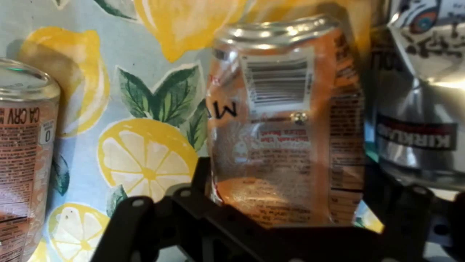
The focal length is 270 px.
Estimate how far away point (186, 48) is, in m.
0.162
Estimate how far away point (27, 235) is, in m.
0.191
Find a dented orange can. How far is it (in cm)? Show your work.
Pixel: (280, 146)
Opposite edges: (208, 126), (362, 118)
Size in pixels = sqrt((362 - 208)^2 + (126 - 118)^2) = 154 px
True size ≈ 7.7 cm
Depth = focal length * true size / size in pixels = 270 * 7.7 / 154 = 13.5 cm
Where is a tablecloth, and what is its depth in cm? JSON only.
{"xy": [145, 160], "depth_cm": 19.1}
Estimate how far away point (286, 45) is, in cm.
12.5
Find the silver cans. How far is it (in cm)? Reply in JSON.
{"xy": [428, 98], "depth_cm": 10.6}
